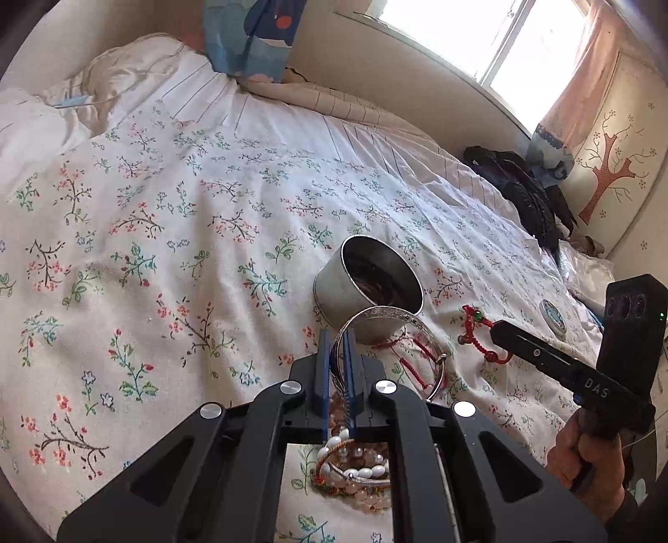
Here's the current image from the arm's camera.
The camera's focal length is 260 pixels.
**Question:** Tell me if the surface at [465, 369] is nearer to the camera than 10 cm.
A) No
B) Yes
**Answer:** A) No

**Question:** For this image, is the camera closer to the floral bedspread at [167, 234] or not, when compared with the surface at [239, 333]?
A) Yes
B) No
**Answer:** B) No

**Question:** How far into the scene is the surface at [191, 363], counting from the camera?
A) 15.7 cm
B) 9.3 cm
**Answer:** A) 15.7 cm

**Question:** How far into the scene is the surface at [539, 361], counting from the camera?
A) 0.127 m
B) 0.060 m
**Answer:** A) 0.127 m

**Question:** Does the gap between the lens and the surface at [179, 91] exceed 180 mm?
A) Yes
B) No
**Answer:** A) Yes

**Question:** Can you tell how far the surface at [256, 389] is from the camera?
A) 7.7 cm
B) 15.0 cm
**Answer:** B) 15.0 cm

